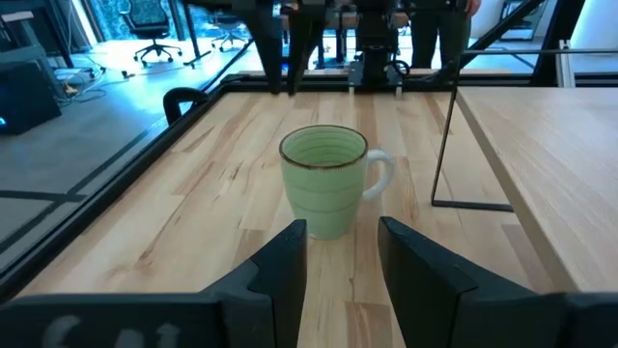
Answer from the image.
What's the depth to the handle at column 377, row 156? Answer in a sentence.

It's about 0.346 metres away.

What's the depth to the green mug at column 326, row 156? Answer in a sentence.

It's about 0.356 metres away.

how much left or right till im lined up with the handle at column 377, row 156
Answer in a sentence.

My estimate is 0.060 metres to the right.

